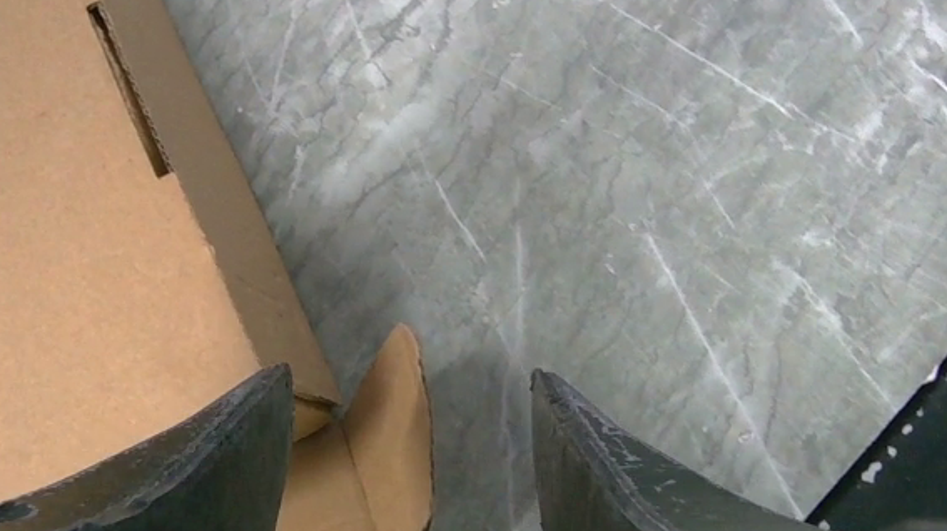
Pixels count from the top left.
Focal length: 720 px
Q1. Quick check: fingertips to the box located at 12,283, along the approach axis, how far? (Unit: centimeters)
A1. Around 3.4 centimeters

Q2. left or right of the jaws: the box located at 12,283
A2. Left

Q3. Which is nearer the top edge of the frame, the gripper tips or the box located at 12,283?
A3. The box located at 12,283

